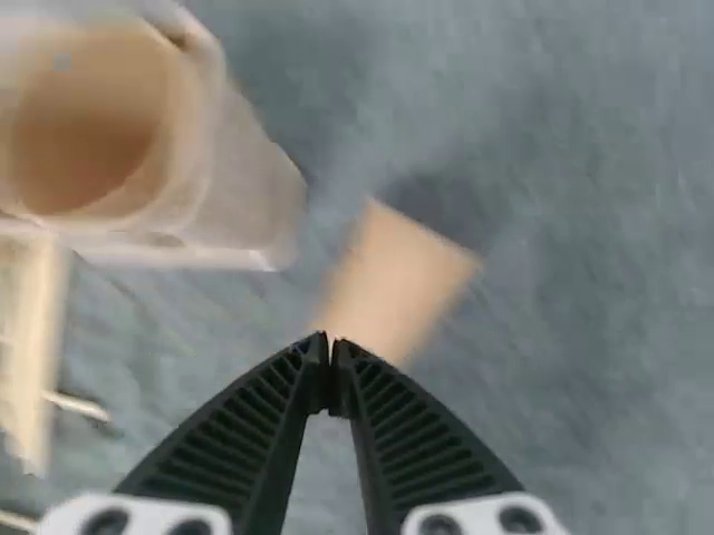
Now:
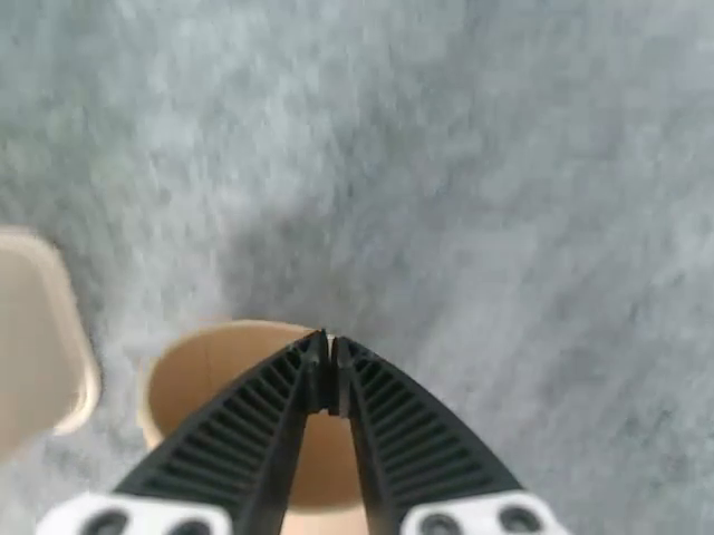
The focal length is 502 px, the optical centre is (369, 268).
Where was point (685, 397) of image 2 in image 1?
[611, 301]
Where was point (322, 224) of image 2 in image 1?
[431, 173]
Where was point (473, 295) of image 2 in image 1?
[504, 224]
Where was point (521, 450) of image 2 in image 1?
[516, 316]
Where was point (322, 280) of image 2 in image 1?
[425, 201]
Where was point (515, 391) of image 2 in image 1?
[518, 280]
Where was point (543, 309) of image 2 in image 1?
[540, 237]
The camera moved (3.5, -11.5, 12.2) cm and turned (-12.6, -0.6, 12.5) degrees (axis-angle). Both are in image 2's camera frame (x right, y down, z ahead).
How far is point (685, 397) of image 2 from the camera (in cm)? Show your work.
Match in image 1: (611, 301)
Lens distortion: small
Without the rotation = (611, 301) rotated by (12.6, 0.6, -12.5) degrees = (612, 135)
Parallax in y = 135 - 397 = -262 px
Pixels from centre = 135 - 268 = -133 px
Depth = (focal length · move down - pixels from centre · move ahead) / parallax = (502 · (-11.5) - (-133) · 12.2) / (-262) = (-5773 - (-1622.6)) / (-262) = -4150.4 / (-262) = 15.8 cm
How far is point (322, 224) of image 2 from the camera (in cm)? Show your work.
Match in image 1: (431, 173)
Lens distortion: small
Without the rotation = (431, 173) rotated by (12.6, 0.6, -12.5) degrees = (405, 39)
Parallax in y = 39 - 224 = -185 px
Pixels from centre = 39 - 268 = -229 px
Depth = (focal length · move down - pixels from centre · move ahead) / parallax = (502 · (-11.5) - (-229) · 12.2) / (-185) = (-5773 - (-2793.8)) / (-185) = -2979.2 / (-185) = 16.1 cm
